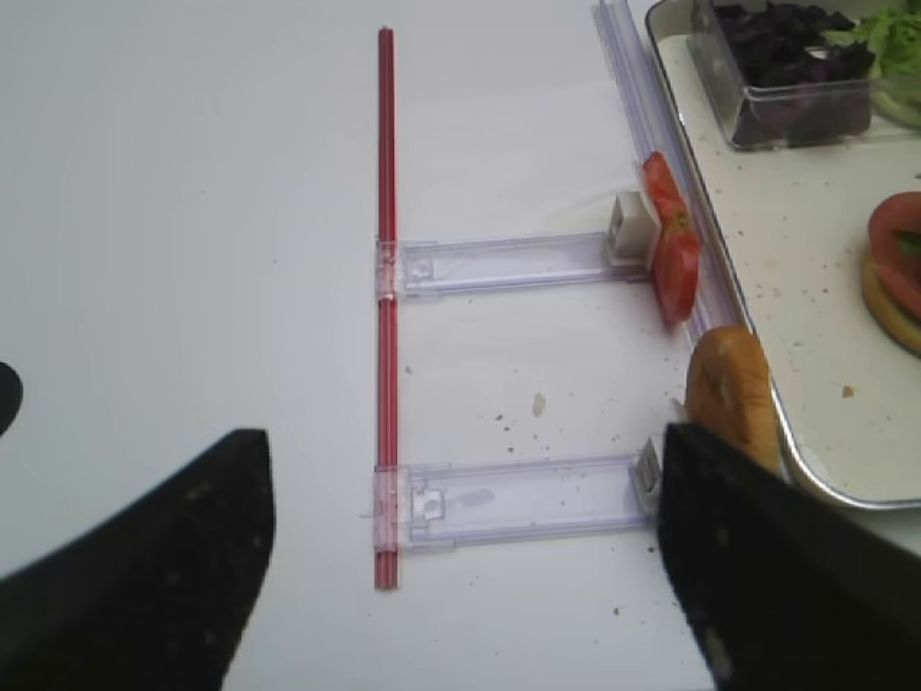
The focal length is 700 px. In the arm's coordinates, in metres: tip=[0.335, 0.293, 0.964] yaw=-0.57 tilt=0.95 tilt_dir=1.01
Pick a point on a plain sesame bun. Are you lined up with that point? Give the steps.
Plain sesame bun: at (727, 396)
Spot straight below the gripper: (466, 645)
Error right in the picture ≈ 0.093 m
Error up in the picture ≈ 0.068 m
Picture right, in the arm's axes = (cos(yaw), sin(yaw)) = (cos(-0.57), sin(-0.57)) = (0.842, -0.540)
Picture up, in the arm's axes = (-sin(yaw), cos(yaw)) = (0.540, 0.842)
Move = error right × picture right + error up × picture up = 0.093 × (0.842, -0.540) + 0.068 × (0.540, 0.842) = (0.115, 0.007) m
New position = tip + move = (0.335, 0.293) + (0.115, 0.007) = (0.450, 0.300) m
Distance to move = √(0.115² + 0.007²) = 0.115 m
Lined up (within 0.02 m)? 0.115 ≥ 0.02, so no
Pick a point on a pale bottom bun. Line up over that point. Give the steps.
Pale bottom bun: at (897, 323)
Spot straight below the gripper: (466, 645)
Error right in the picture ≈ 0.196 m
Error up in the picture ≈ 0.127 m
Picture right, in the arm's axes = (cos(yaw), sin(yaw)) = (cos(-0.57), sin(-0.57)) = (0.842, -0.540)
Picture up, in the arm's axes = (-sin(yaw), cos(yaw)) = (0.540, 0.842)
Move = error right × picture right + error up × picture up = 0.196 × (0.842, -0.540) + 0.127 × (0.540, 0.842) = (0.234, 0.001) m
New position = tip + move = (0.335, 0.293) + (0.234, 0.001) = (0.569, 0.294) m
Distance to move = √(0.234² + 0.001²) = 0.234 m
Lined up before the move (within 0.02 m)? 0.234 ≥ 0.02, so no
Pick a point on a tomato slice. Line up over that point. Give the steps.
Tomato slice: at (897, 216)
Spot straight below the gripper: (466, 645)
Error right in the picture ≈ 0.200 m
Error up in the picture ≈ 0.172 m
Picture right, in the arm's axes = (cos(yaw), sin(yaw)) = (cos(-0.57), sin(-0.57)) = (0.842, -0.540)
Picture up, in the arm's axes = (-sin(yaw), cos(yaw)) = (0.540, 0.842)
Move = error right × picture right + error up × picture up = 0.200 × (0.842, -0.540) + 0.172 × (0.540, 0.842) = (0.261, 0.037) m
New position = tip + move = (0.335, 0.293) + (0.261, 0.037) = (0.596, 0.330) m
Distance to move = √(0.261² + 0.037²) = 0.264 m
Lined up before the move (within 0.02 m)? 0.264 ≥ 0.02, so no
